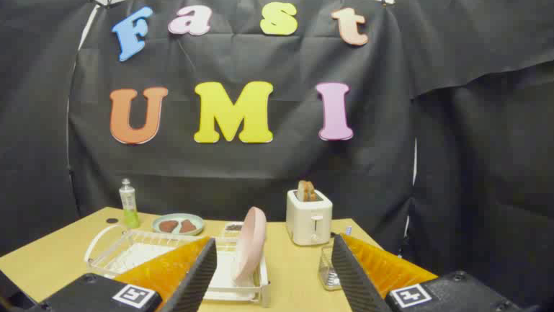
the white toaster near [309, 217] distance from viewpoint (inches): 27.4
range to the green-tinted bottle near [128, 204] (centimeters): 71.6
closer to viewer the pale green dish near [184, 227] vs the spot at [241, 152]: pale green dish near [184, 227]
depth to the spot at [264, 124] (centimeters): 101.6
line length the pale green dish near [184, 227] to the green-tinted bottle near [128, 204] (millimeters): 234
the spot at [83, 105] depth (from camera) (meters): 0.873
